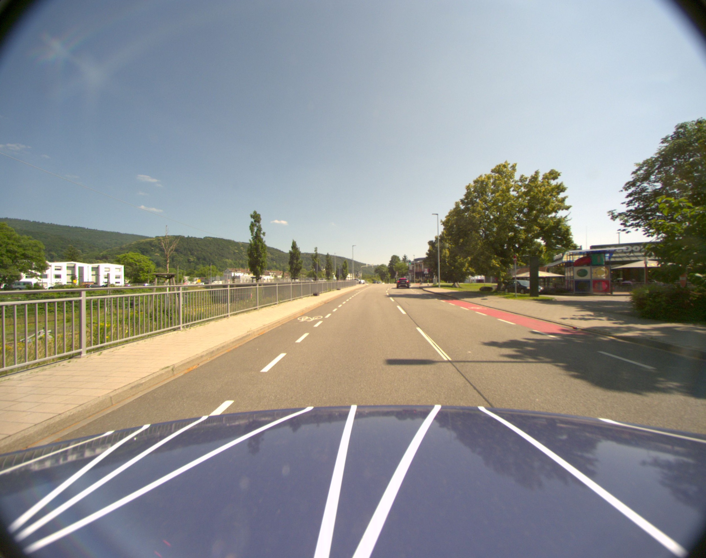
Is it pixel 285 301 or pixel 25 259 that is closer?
pixel 285 301

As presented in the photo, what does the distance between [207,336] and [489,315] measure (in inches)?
432

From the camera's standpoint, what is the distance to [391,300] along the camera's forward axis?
18.4 meters

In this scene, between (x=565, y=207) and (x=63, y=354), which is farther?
(x=565, y=207)

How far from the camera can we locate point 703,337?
6059 mm

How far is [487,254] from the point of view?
1808 centimetres

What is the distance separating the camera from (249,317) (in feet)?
34.4

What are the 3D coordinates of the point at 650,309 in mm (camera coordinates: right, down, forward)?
(9540, 905, 7992)

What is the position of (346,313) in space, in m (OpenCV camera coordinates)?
(-0.40, 1.56, 12.16)

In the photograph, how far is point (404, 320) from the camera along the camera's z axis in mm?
9734

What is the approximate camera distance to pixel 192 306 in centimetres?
776

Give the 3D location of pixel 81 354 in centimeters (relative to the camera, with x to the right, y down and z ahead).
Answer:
(-532, 142, 483)

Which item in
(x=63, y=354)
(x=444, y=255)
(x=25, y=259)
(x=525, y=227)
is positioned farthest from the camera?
(x=25, y=259)

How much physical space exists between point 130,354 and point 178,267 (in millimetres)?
89442

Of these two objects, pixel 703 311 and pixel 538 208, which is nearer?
pixel 703 311

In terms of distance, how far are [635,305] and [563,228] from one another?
11294 mm

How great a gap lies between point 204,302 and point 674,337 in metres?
13.2

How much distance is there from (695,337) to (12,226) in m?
103

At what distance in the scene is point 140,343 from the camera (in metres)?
6.16

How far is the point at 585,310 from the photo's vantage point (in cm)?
1151

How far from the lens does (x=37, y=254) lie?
58835 millimetres

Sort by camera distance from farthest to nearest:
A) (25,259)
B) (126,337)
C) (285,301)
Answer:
(25,259), (285,301), (126,337)

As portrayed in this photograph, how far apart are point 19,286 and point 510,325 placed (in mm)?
103358
